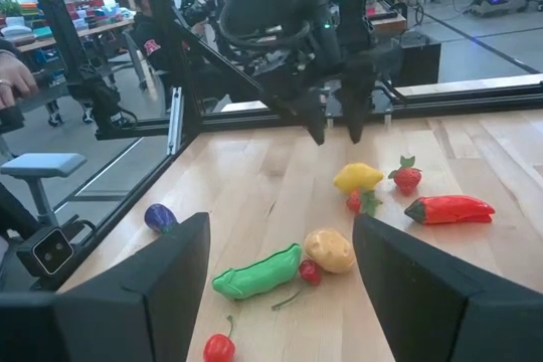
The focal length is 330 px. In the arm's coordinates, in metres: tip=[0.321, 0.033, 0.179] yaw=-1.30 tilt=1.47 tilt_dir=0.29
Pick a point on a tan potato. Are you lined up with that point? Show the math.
Tan potato: at (329, 250)
Going straight down, the gripper lands: below the image
Gap right in the image ≈ 0.039 m
Gap up in the image ≈ 0.163 m
Image right, in the arm's axes = (cos(yaw), sin(yaw)) = (cos(-1.30), sin(-1.30)) = (0.267, -0.964)
Image up, in the arm's axes = (-sin(yaw), cos(yaw)) = (0.964, 0.267)
Move = gap right × image right + gap up × image up = 0.039 × (0.267, -0.964) + 0.163 × (0.964, 0.267) = (0.168, 0.006) m
New position = tip + move = (0.321, 0.033) + (0.168, 0.006) = (0.489, 0.039) m
Length of the move = √(0.168² + 0.006²) = 0.168 m
Lined up (within 0.02 m)? 0.168 ≥ 0.02, so no
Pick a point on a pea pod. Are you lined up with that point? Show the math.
Pea pod: at (244, 282)
Going straight down, the gripper lands: below the image
Gap right in the image ≈ -0.047 m
Gap up in the image ≈ 0.146 m
Image right, in the arm's axes = (cos(yaw), sin(yaw)) = (cos(-1.30), sin(-1.30)) = (0.267, -0.964)
Image up, in the arm's axes = (-sin(yaw), cos(yaw)) = (0.964, 0.267)
Move = gap right × image right + gap up × image up = -0.047 × (0.267, -0.964) + 0.146 × (0.964, 0.267) = (0.128, 0.084) m
New position = tip + move = (0.321, 0.033) + (0.128, 0.084) = (0.449, 0.117) m
Length of the move = √(0.128² + 0.084²) = 0.153 m
Lined up (within 0.02 m)? 0.153 ≥ 0.02, so no
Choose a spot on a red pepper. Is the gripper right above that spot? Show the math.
Red pepper: at (454, 207)
Going straight down, the gripper lands: below the image
Gap right in the image ≈ 0.185 m
Gap up in the image ≈ 0.212 m
Image right, in the arm's axes = (cos(yaw), sin(yaw)) = (cos(-1.30), sin(-1.30)) = (0.267, -0.964)
Image up, in the arm's axes = (-sin(yaw), cos(yaw)) = (0.964, 0.267)
Move = gap right × image right + gap up × image up = 0.185 × (0.267, -0.964) + 0.212 × (0.964, 0.267) = (0.254, -0.122) m
New position = tip + move = (0.321, 0.033) + (0.254, -0.122) = (0.575, -0.089) m
Length of the move = √(0.254² + (-0.122)²) = 0.282 m
Lined up (within 0.02 m)? 0.282 ≥ 0.02, so no
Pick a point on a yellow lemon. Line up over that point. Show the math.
Yellow lemon: at (358, 176)
Going straight down, the gripper lands: below the image
Gap right in the image ≈ 0.103 m
Gap up in the image ≈ 0.287 m
Image right, in the arm's axes = (cos(yaw), sin(yaw)) = (cos(-1.30), sin(-1.30)) = (0.267, -0.964)
Image up, in the arm's axes = (-sin(yaw), cos(yaw)) = (0.964, 0.267)
Move = gap right × image right + gap up × image up = 0.103 × (0.267, -0.964) + 0.287 × (0.964, 0.267) = (0.304, -0.023) m
New position = tip + move = (0.321, 0.033) + (0.304, -0.023) = (0.625, 0.010) m
Length of the move = √(0.304² + (-0.023)²) = 0.305 m
Lined up to begin with (within 0.02 m)? 0.305 ≥ 0.02, so no
